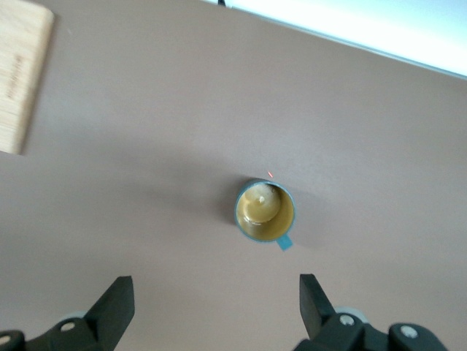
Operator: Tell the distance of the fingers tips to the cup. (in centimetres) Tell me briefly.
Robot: Roughly 30.7 centimeters.
